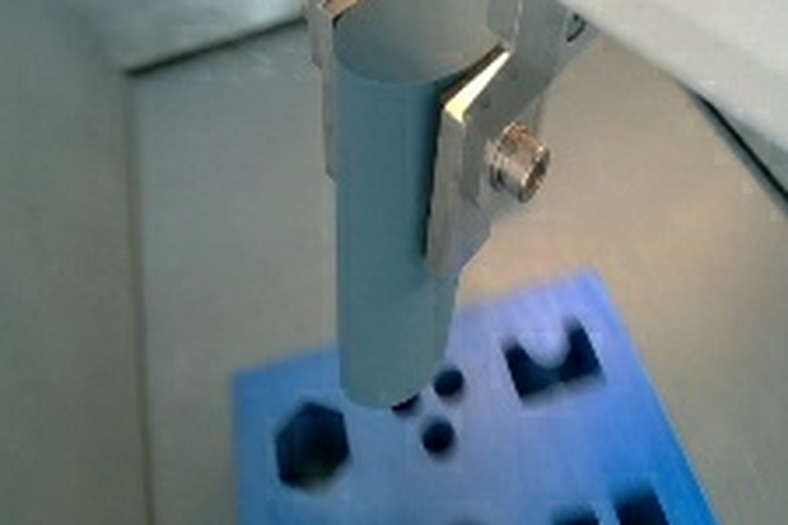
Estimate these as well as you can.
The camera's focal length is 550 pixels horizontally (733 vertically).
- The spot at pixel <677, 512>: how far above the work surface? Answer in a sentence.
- Relative to the work surface, the height of the spot at pixel <677, 512> is 50 mm.
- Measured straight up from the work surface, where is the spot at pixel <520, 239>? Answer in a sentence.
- The spot at pixel <520, 239> is 0 mm above the work surface.
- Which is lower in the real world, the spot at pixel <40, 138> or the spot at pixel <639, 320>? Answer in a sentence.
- Of the spot at pixel <40, 138> and the spot at pixel <639, 320>, the spot at pixel <639, 320> is lower.
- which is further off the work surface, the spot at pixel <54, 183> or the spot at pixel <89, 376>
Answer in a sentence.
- The one that's higher is the spot at pixel <54, 183>.
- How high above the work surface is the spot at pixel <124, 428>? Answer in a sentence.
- Measured up from the work surface, the spot at pixel <124, 428> is at 16 mm.
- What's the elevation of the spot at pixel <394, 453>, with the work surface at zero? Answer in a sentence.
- Relative to the work surface, the height of the spot at pixel <394, 453> is 50 mm.
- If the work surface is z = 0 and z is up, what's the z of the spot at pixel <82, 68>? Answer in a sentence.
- Relative to the work surface, the height of the spot at pixel <82, 68> is 38 mm.
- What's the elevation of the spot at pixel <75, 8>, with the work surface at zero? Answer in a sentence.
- Measured up from the work surface, the spot at pixel <75, 8> is at 47 mm.
